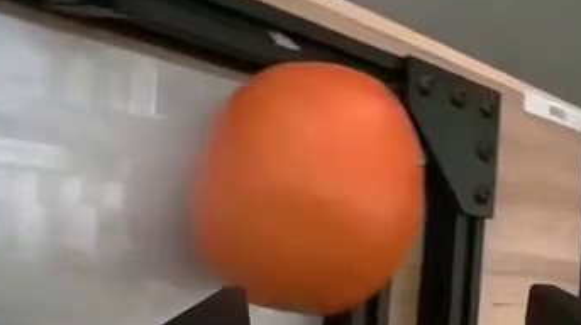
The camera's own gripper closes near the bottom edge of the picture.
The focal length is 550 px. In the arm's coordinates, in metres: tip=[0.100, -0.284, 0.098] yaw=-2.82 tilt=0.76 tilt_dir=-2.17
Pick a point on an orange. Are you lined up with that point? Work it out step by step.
Orange: pixel (309, 187)
Where the gripper would land, going straight down: (260, 294)
Error right in the image ≈ 0.005 m
Error up in the image ≈ 0.029 m
Image right, in the arm's axes = (cos(yaw), sin(yaw)) = (cos(-2.82), sin(-2.82)) = (-0.949, -0.316)
Image up, in the arm's axes = (-sin(yaw), cos(yaw)) = (0.316, -0.949)
Move = error right × image right + error up × image up = 0.005 × (-0.949, -0.316) + 0.029 × (0.316, -0.949) = (0.004, -0.029) m
Target = tip + move = (0.100, -0.284) + (0.004, -0.029) = (0.104, -0.313) m
Distance to move = √(0.004² + (-0.029)²) = 0.029 m
Lined up (within 0.02 m)? 0.029 ≥ 0.02, so no
